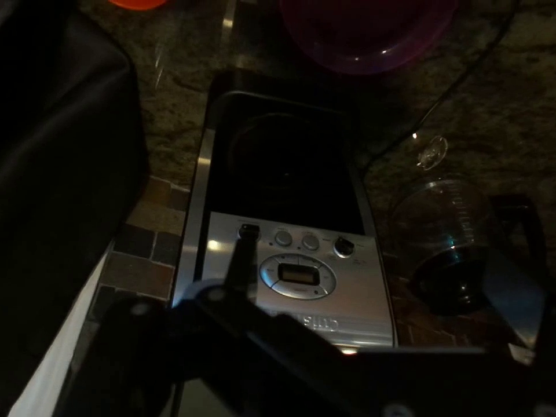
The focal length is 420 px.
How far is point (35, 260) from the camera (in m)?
0.43
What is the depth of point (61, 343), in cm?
44.5
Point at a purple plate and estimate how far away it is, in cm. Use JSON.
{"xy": [370, 40], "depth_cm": 49.3}
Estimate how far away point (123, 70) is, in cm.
50.0
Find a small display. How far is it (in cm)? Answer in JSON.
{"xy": [298, 274], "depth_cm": 34.6}
